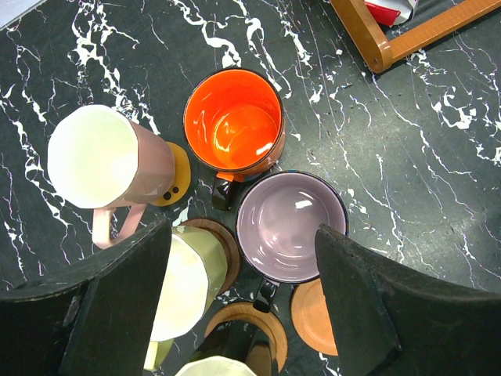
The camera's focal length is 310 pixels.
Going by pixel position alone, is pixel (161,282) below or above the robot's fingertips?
below
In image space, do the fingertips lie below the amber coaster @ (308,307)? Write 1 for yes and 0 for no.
0
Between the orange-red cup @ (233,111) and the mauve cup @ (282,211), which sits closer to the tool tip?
the mauve cup
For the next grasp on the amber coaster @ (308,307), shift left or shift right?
right
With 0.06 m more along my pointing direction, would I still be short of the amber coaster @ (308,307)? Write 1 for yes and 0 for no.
0
